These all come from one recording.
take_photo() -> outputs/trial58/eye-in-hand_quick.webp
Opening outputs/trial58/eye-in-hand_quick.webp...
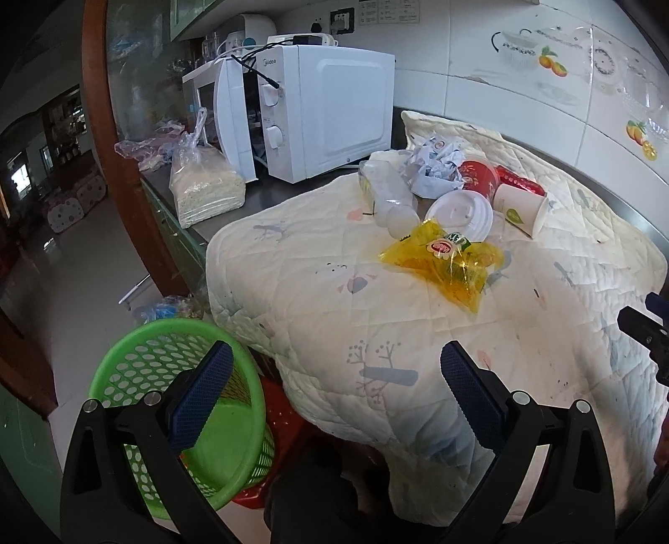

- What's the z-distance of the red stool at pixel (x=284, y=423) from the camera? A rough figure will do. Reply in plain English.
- The depth is 17 inches.
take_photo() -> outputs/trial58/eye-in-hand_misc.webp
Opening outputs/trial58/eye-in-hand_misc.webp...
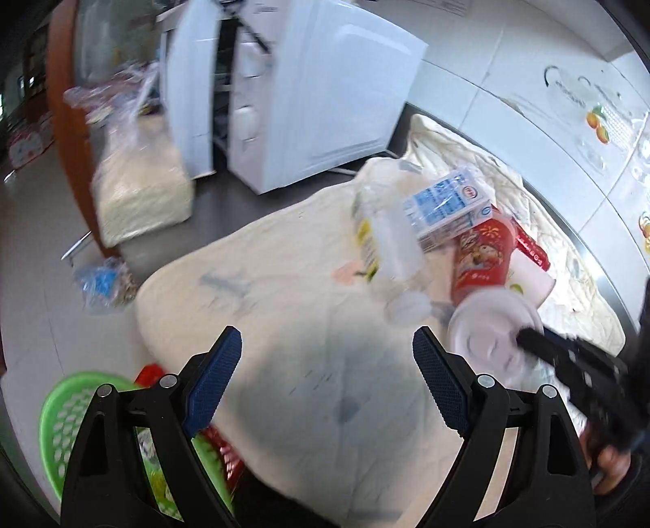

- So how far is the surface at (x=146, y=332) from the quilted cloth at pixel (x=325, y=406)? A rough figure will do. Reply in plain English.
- Somewhere around 7 inches.
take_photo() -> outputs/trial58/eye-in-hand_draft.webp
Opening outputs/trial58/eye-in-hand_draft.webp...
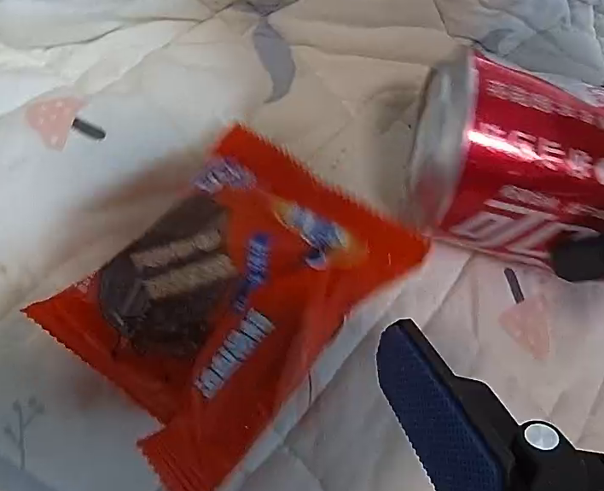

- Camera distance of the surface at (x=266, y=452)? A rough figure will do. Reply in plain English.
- The surface at (x=266, y=452) sits about 6 inches away.
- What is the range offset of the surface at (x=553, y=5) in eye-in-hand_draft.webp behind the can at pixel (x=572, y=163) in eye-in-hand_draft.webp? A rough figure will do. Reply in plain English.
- 4 inches more distance.
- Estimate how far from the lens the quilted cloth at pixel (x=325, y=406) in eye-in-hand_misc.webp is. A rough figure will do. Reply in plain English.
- It's roughly 7 inches from the lens.
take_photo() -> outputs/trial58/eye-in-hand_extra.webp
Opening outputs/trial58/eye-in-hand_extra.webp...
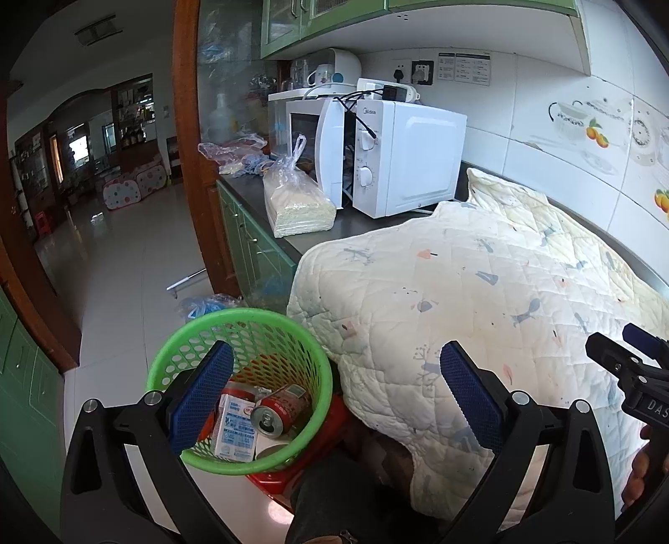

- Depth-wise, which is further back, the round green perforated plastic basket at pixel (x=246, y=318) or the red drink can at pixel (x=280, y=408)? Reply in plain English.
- the round green perforated plastic basket
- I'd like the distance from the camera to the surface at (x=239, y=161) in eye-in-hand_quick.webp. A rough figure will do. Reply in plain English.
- 16 inches, roughly.
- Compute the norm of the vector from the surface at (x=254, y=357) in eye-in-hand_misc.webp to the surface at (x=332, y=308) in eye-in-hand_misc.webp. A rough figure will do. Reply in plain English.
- approx 3 inches
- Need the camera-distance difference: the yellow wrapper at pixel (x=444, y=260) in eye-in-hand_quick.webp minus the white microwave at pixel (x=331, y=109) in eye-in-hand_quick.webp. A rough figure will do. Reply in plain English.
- About -7 inches.
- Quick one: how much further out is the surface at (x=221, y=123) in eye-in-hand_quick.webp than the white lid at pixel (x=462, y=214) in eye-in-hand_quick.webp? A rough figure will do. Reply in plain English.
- Depth difference is 3 inches.
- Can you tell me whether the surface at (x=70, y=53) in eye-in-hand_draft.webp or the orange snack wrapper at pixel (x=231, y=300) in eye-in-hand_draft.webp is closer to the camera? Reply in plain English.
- I'd say the orange snack wrapper at pixel (x=231, y=300) in eye-in-hand_draft.webp.
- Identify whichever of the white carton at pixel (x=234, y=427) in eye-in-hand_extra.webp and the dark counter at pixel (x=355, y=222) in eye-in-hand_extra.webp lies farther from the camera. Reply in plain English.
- The dark counter is further.
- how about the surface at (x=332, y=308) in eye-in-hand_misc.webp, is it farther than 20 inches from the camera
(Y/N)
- N
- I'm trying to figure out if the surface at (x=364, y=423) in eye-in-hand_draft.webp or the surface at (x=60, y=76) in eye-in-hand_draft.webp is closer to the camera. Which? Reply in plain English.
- The surface at (x=364, y=423) in eye-in-hand_draft.webp is closest.
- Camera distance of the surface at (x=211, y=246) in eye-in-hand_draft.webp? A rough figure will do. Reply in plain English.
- Roughly 6 inches from the viewpoint.
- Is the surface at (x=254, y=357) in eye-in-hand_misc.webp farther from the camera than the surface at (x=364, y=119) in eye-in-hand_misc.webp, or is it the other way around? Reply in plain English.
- The surface at (x=364, y=119) in eye-in-hand_misc.webp is the more distant one.
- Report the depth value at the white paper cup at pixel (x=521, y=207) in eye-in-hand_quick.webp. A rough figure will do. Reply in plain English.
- Approximately 12 inches.
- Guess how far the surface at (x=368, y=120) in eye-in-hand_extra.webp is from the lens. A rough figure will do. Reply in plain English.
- I'd say 17 inches.
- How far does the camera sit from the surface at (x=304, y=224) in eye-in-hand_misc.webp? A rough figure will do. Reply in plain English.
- Around 11 inches.
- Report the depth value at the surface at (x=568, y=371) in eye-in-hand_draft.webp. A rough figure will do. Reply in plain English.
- Approximately 7 inches.
